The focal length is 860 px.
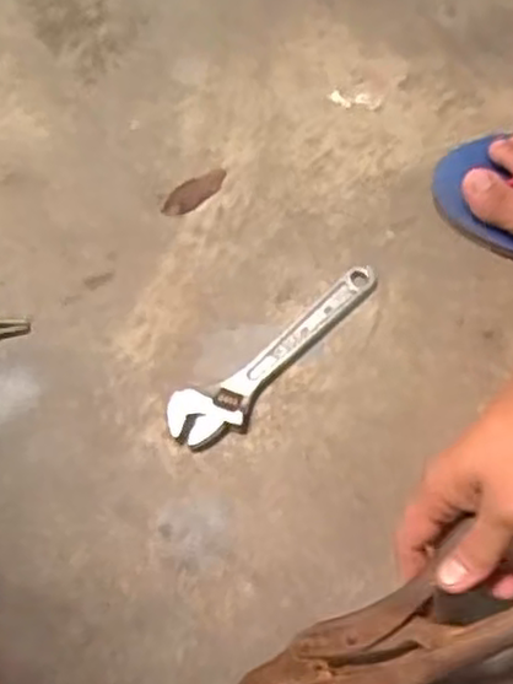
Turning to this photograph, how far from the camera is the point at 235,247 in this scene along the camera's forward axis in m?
0.683

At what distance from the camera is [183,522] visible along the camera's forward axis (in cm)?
58.5

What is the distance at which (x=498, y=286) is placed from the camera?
2.199ft

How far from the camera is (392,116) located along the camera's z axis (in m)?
0.749

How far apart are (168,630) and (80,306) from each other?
0.844 feet

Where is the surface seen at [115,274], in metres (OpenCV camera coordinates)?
(-0.110, -0.051, 0.673)

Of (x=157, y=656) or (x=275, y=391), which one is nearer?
(x=157, y=656)

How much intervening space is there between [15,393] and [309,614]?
26.5 cm

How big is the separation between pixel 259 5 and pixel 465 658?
59.7 centimetres

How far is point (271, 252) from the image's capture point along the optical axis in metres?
0.682

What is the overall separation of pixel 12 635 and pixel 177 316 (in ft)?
0.852

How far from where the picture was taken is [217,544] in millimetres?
575

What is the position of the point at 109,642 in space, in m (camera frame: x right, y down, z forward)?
(-0.096, 0.197, 0.546)

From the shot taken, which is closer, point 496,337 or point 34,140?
point 496,337

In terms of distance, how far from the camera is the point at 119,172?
0.721 metres

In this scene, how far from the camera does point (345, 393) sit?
24.67 inches

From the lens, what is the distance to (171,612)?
1.830 ft

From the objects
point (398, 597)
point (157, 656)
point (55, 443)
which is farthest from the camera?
point (55, 443)

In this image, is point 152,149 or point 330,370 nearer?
point 330,370

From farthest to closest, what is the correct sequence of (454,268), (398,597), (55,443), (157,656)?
(454,268) > (55,443) > (157,656) > (398,597)

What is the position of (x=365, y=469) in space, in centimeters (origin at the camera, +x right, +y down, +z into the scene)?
(7.5, 9.0, 59.8)

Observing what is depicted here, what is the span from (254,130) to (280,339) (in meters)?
0.200

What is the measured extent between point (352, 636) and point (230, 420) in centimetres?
17.5
